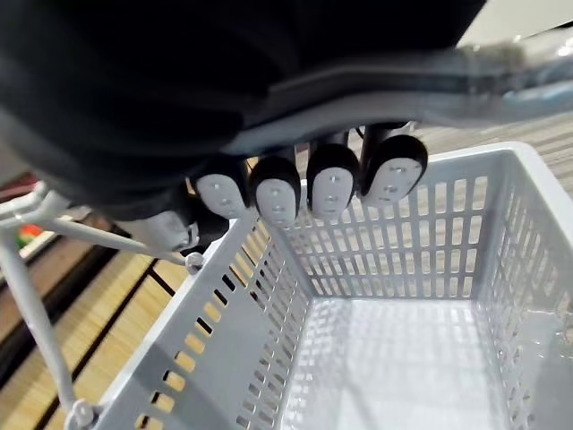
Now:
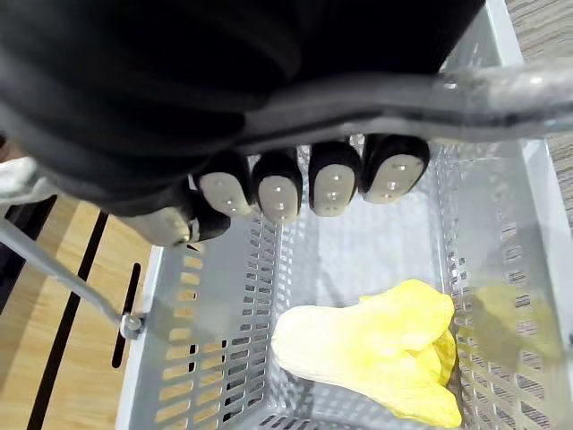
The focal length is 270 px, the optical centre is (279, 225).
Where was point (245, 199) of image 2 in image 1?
on the gripper
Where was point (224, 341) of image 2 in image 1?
out of view
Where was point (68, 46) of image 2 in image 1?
on the gripper
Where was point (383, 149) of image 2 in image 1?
on the gripper
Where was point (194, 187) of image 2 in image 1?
on the gripper
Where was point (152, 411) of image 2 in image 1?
out of view
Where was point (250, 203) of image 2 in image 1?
on the gripper
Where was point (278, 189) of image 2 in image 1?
moved
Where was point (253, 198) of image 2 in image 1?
on the gripper
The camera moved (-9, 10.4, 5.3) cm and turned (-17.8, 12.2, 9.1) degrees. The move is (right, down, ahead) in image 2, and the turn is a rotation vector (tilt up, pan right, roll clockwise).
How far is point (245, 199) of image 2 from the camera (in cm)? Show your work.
Same point in image 1: it moves with the camera, so can't triangulate
Depth by eye ≈ 9.0 cm
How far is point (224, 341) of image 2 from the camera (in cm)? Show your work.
Same point in image 1: out of view, so can't triangulate
Depth by eye ≈ 26.1 cm
